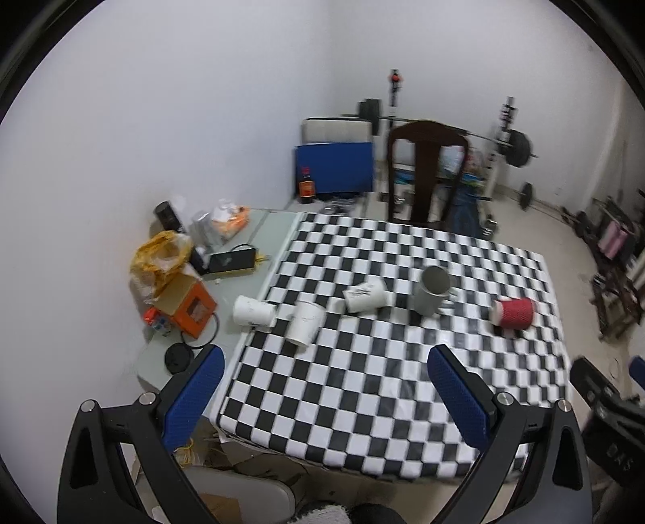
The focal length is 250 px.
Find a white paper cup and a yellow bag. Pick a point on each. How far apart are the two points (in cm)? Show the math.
White paper cup: at (307, 319), depth: about 51.1 cm
Yellow bag: at (160, 259), depth: about 48.7 cm
Gap across the image: about 37.2 cm
Depth gap = 51.1 - 48.7 = 2.4 cm
Straight-line distance = sqrt(gap across the image^2 + depth gap^2) = sqrt(37.2^2 + 2.4^2) = 37.3 cm
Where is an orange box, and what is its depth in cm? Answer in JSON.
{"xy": [186, 302], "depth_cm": 50.2}
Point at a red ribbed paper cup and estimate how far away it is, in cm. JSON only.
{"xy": [514, 313], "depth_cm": 45.7}
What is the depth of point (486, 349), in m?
0.48
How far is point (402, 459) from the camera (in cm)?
36.0
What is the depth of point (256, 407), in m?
0.45
